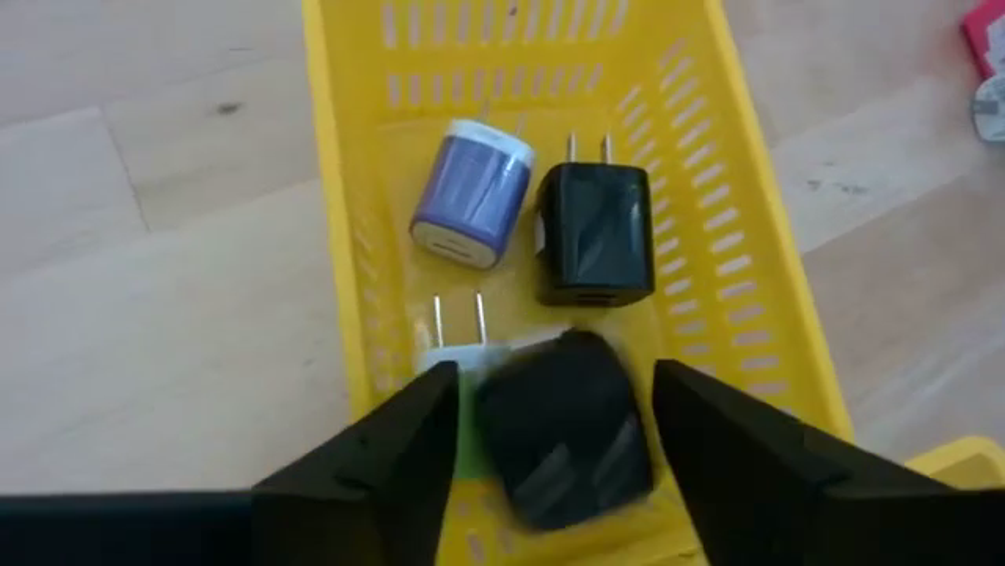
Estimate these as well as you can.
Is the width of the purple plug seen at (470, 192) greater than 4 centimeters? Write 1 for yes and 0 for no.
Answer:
0
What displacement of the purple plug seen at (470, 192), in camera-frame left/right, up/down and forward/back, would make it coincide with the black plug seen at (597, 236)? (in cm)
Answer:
right: 3.7 centimeters, down: 1.3 centimeters, forward: 0.1 centimeters
